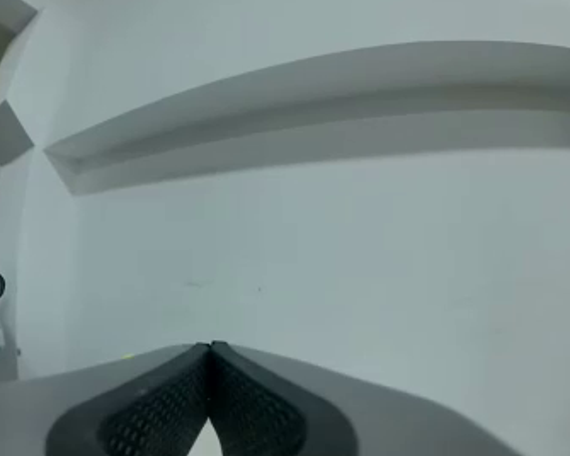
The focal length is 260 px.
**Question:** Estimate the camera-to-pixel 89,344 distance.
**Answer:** 67 cm

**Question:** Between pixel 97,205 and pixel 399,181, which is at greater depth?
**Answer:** Pixel 97,205

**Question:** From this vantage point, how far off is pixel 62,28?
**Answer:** 62 cm

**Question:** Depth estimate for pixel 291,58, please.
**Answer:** 44 cm

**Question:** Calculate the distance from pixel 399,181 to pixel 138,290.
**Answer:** 72 cm

